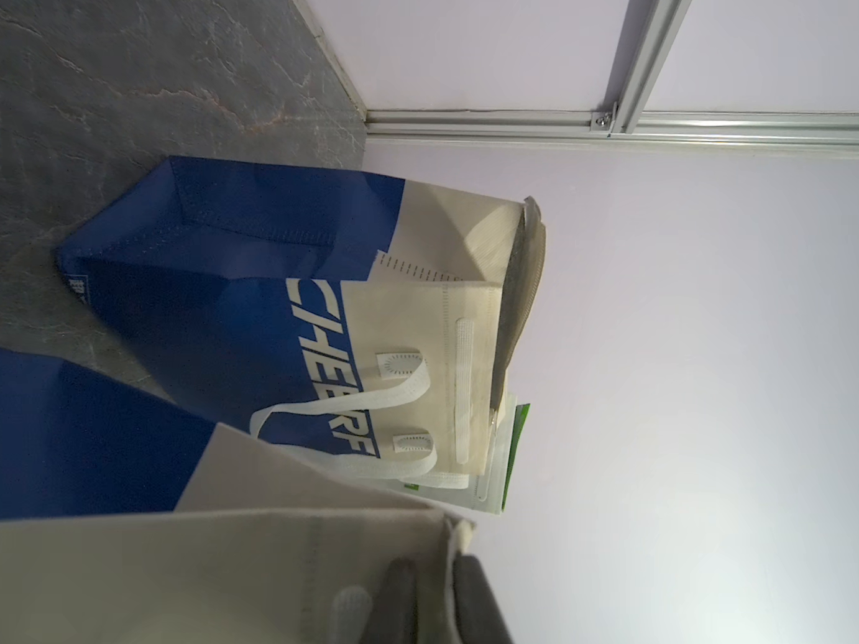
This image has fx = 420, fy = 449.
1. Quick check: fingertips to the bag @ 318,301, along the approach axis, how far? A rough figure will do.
6 inches.
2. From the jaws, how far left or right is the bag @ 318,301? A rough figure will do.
Left: 2 inches.
